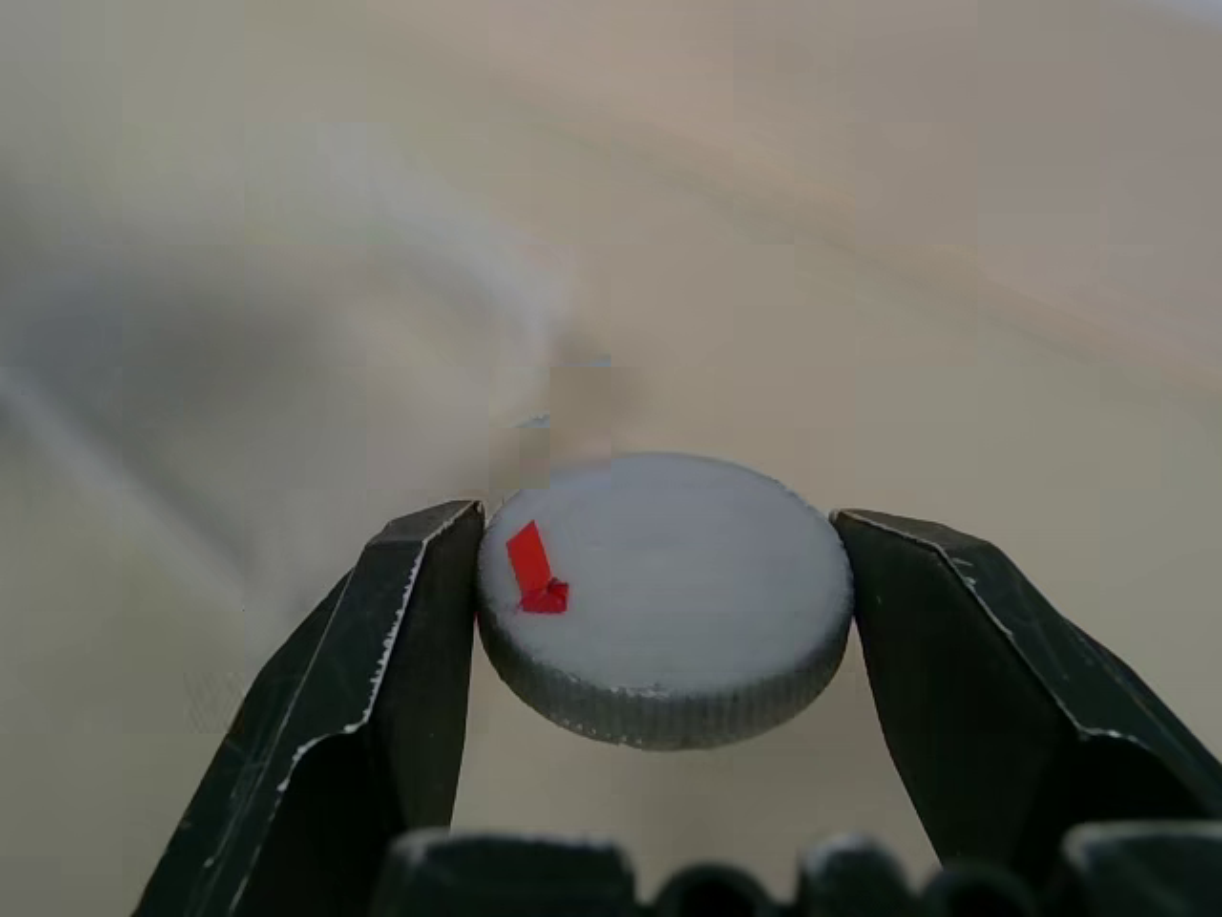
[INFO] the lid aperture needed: 4.3 centimeters
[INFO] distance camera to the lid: 8.5 centimeters
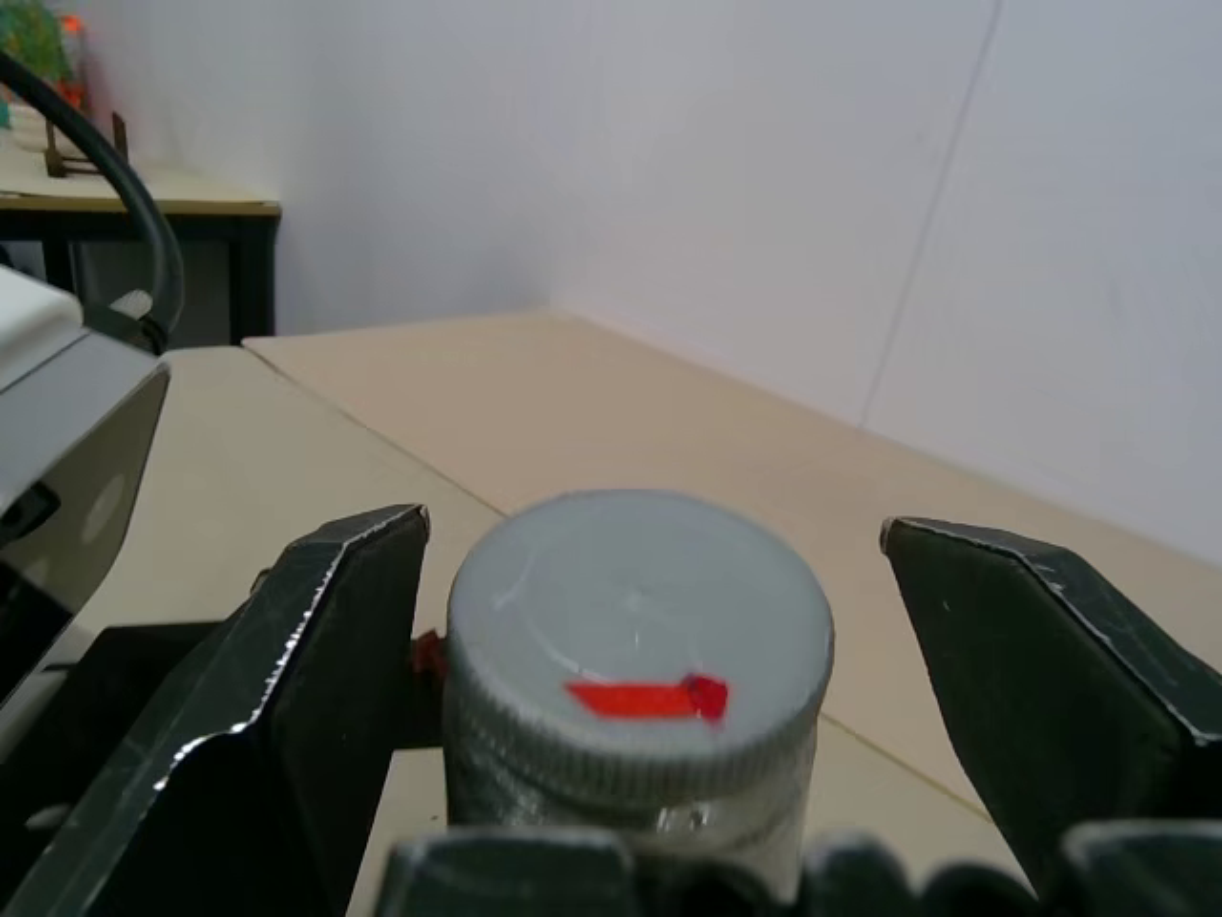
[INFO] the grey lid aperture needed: 4.2 centimeters
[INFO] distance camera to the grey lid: 7.8 centimeters
